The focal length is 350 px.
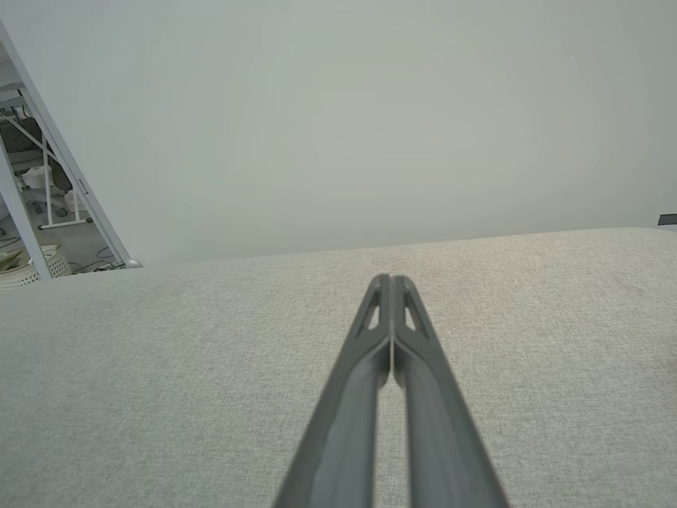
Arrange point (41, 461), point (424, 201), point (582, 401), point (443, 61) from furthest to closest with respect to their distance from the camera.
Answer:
point (424, 201) > point (443, 61) > point (41, 461) > point (582, 401)

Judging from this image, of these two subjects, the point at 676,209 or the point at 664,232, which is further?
the point at 676,209

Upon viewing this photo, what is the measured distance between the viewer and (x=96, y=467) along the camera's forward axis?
0.827 ft

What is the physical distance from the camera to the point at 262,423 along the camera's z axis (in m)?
0.252

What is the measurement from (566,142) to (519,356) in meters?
0.425

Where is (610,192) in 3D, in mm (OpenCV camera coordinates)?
(455, -103, 524)

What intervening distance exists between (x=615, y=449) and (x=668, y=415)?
0.152ft

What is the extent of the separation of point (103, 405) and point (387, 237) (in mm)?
506

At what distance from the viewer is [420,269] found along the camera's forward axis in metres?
0.390

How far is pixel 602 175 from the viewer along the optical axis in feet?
1.682

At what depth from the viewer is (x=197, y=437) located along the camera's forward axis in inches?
10.00

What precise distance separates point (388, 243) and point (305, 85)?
0.324 m

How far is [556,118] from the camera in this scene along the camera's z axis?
493 mm

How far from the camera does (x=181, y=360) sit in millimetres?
329

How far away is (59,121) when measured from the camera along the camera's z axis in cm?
75.2

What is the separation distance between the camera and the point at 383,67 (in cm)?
52.9

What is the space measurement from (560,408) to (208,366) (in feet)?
0.913

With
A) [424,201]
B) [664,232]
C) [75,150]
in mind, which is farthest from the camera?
[75,150]

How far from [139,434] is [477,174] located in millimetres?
561

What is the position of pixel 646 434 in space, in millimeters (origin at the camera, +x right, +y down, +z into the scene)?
(184, 110, 182)

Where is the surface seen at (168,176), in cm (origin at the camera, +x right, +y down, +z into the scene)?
(-34.9, -16.0, 75.2)

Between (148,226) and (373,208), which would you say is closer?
(373,208)

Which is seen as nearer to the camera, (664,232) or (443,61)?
(664,232)
